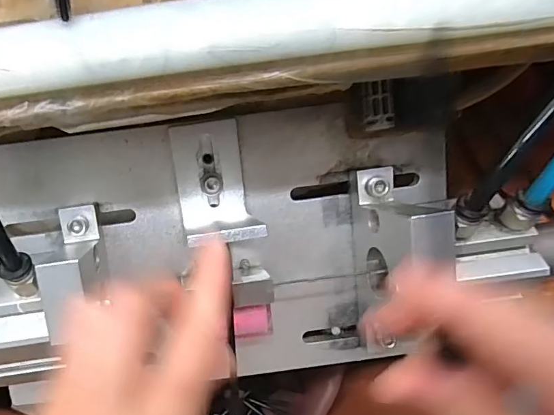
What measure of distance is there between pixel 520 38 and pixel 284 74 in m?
0.089

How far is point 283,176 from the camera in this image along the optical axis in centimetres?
26.4

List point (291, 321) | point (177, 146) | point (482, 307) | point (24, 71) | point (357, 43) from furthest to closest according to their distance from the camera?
point (291, 321) → point (177, 146) → point (357, 43) → point (24, 71) → point (482, 307)

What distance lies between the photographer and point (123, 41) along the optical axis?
15.7cm

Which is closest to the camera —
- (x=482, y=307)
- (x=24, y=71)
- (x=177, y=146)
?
(x=482, y=307)

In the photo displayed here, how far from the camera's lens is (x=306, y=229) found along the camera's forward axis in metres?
0.270

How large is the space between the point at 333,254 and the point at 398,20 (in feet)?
0.454

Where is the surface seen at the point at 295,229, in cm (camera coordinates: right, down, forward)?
(0.9, 1.4, 26.9)

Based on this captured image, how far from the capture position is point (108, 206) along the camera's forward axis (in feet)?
0.785

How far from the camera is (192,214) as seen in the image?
24.6 centimetres

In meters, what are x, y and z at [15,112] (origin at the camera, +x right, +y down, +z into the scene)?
(-0.102, -0.037, 0.158)

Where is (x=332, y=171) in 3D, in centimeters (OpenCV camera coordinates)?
(3.0, -2.0, 27.0)

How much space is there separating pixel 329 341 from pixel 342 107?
14.0 cm

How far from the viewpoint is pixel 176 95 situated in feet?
0.561

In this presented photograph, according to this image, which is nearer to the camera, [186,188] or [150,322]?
[150,322]

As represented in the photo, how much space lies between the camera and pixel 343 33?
17.1 centimetres

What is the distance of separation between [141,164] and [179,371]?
5.37 inches

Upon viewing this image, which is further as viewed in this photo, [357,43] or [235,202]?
[235,202]

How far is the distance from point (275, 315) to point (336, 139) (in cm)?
11.0

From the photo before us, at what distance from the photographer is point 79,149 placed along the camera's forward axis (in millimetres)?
241

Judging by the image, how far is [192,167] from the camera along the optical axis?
244mm

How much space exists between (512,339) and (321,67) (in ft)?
0.368
